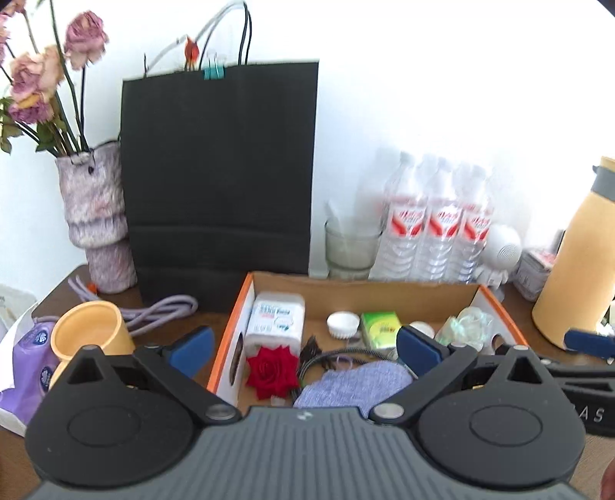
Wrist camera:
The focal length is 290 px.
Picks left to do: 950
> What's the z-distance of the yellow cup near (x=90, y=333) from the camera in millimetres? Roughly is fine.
Approx. 266 mm
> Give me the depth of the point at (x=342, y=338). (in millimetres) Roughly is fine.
Approx. 356 mm
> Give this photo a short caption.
A gripper above a box of odds and ends on a cluttered table.
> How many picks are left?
There are 950 picks left to do.
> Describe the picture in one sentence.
A gripper reaches over a wooden table with an open box of small items, surrounded by water bottles, a large paper bag, a vase of flowers and a mug.
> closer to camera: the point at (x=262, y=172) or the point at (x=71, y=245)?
The point at (x=262, y=172)
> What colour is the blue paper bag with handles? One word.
Black
